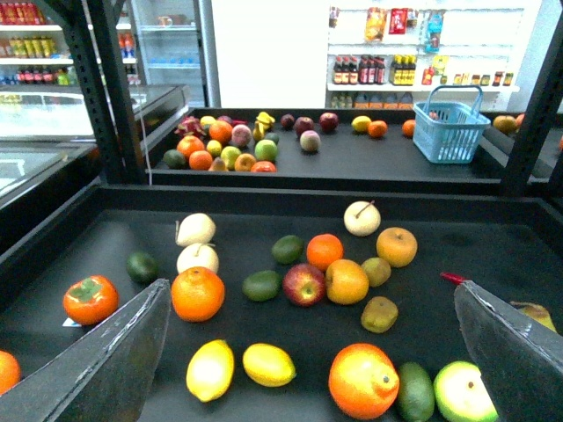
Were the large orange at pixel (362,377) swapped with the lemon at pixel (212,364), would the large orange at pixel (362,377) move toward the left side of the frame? yes
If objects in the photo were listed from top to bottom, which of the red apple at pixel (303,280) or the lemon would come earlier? the red apple
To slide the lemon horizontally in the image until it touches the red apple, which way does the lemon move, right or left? right
